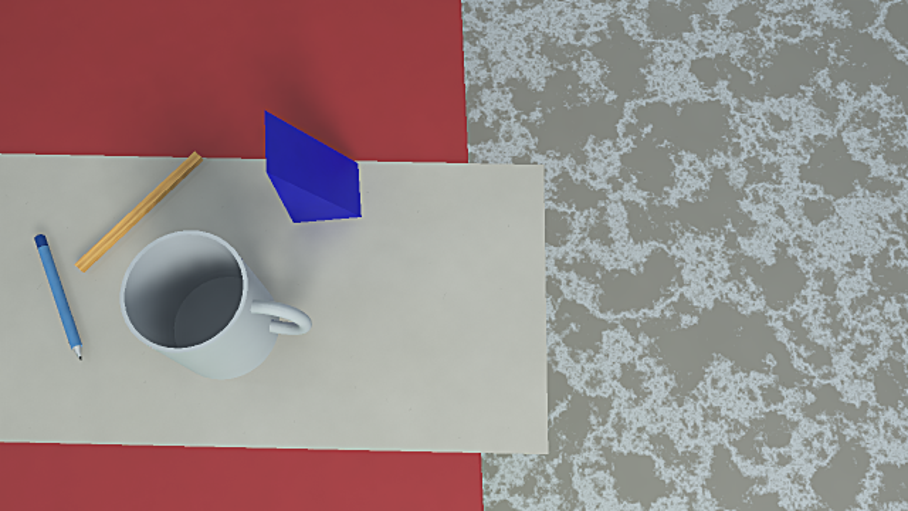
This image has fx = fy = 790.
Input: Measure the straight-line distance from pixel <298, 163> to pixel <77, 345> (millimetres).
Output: 232
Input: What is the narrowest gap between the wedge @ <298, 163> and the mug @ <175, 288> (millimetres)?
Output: 59
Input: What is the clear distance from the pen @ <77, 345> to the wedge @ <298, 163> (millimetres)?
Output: 193
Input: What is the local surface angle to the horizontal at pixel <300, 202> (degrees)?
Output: 90
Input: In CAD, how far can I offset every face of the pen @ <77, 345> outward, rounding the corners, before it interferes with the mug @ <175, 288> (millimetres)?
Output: 71
